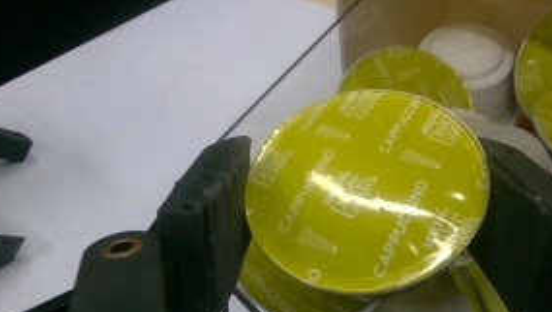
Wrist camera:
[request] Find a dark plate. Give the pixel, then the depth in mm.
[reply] Not visible.
